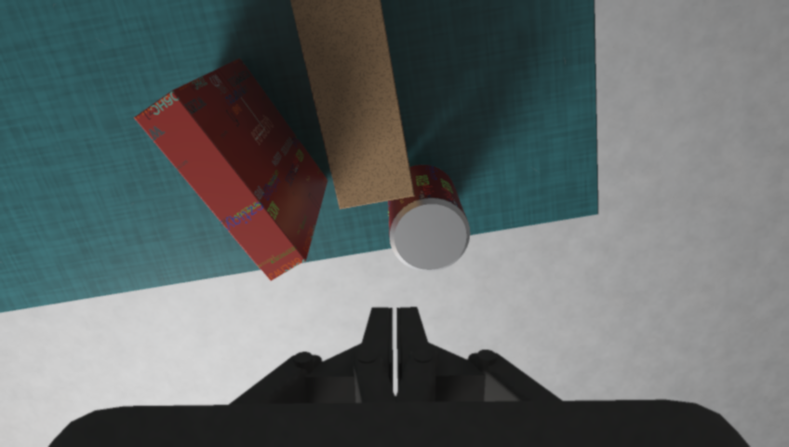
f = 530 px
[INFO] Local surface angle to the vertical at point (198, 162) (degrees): 90 deg
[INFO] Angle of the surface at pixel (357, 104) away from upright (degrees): 90 deg
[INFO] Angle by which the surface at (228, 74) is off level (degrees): 90 deg
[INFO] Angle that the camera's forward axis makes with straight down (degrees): 23 deg
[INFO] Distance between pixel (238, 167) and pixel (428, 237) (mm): 184 millimeters
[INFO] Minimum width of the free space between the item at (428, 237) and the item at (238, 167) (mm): 66 millimeters
